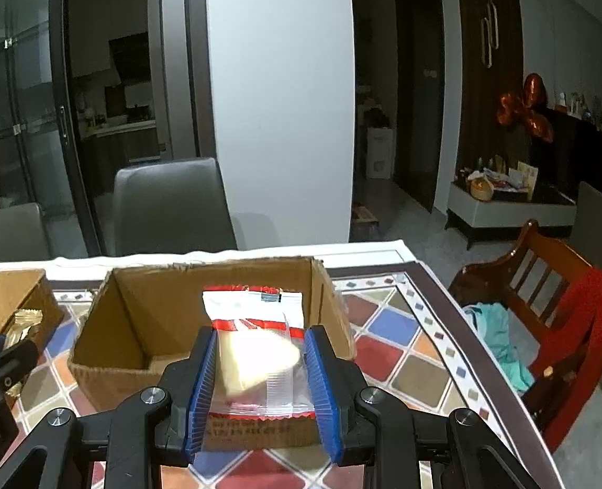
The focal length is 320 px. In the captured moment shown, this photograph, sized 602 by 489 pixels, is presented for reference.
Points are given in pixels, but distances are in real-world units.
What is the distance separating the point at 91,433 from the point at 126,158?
3.639 meters

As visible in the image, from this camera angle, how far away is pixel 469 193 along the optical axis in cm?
209.4

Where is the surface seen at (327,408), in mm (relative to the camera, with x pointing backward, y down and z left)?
(-75, 42, -8)

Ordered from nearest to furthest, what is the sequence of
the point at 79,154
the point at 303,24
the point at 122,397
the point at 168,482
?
1. the point at 122,397
2. the point at 168,482
3. the point at 303,24
4. the point at 79,154

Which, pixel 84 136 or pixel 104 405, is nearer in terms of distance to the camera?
pixel 104 405

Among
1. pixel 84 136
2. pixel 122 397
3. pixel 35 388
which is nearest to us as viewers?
pixel 122 397

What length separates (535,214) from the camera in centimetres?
207.8

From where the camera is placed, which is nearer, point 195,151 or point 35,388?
point 35,388

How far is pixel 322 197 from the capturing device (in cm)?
146.5

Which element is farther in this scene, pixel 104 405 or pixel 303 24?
pixel 303 24

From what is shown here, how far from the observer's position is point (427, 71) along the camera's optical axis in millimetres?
2508

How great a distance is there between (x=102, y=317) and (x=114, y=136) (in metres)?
3.421

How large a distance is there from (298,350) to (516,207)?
2.540m

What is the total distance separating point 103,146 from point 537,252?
3.715 metres

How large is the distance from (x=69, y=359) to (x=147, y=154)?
338.5cm

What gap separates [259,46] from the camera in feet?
3.628

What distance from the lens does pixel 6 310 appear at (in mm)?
313

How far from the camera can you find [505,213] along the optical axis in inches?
80.20

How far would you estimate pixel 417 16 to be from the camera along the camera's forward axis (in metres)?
2.394

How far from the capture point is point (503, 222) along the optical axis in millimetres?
2075

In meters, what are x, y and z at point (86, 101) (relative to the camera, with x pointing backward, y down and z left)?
(-2.901, -1.714, 2.464)

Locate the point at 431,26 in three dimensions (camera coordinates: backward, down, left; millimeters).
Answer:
(-2214, -1900, -1215)

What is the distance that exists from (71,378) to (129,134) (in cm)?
330.9
